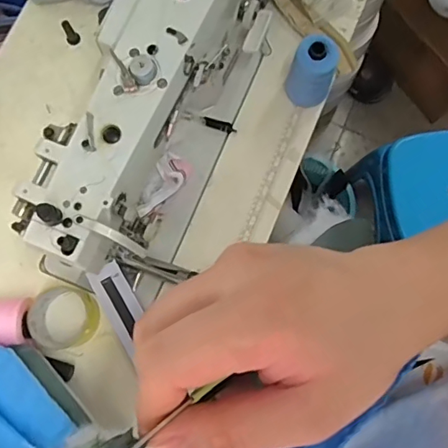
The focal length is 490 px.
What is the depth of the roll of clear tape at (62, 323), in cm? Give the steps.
Endpoints: (25, 319), (100, 319)
Physical size: about 10.7 cm
Size in the image = 100 - 25 = 75 px
Depth = focal length * physical size / size in the image = 490 * 10.7 / 75 = 69.9 cm
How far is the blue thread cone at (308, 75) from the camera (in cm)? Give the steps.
Endpoints: (325, 35), (299, 107)
Physical size: about 11.5 cm
Size in the image = sqrt((325 - 299)^2 + (107 - 35)^2) = 77 px
Depth = focal length * physical size / size in the image = 490 * 11.5 / 77 = 73.2 cm
